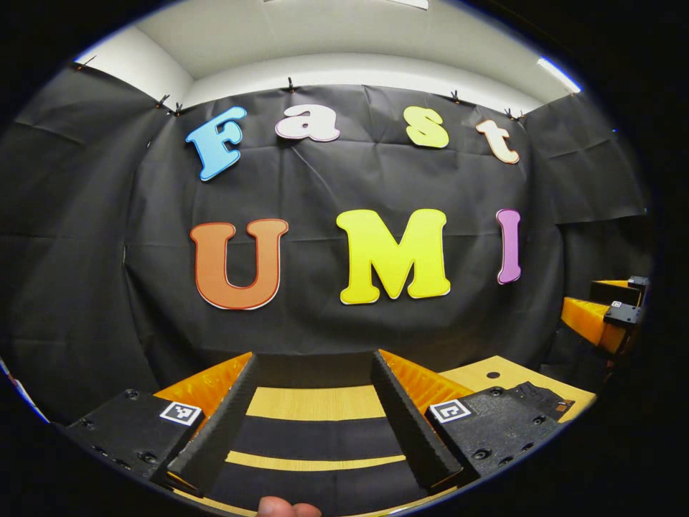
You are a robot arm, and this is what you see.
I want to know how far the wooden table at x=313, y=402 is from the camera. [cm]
Around 51.6 cm.
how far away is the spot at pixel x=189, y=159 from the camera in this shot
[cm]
Around 62.1 cm.
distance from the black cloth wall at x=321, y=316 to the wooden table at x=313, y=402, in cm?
Around 29.5 cm.
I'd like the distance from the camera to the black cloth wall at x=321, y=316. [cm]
Around 66.1 cm.
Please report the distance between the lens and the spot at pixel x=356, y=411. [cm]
Around 47.0 cm.
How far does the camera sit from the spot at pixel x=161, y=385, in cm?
Around 50.7 cm.
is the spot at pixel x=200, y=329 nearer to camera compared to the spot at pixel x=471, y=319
Yep.
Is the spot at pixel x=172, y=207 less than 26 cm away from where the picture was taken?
Nope.
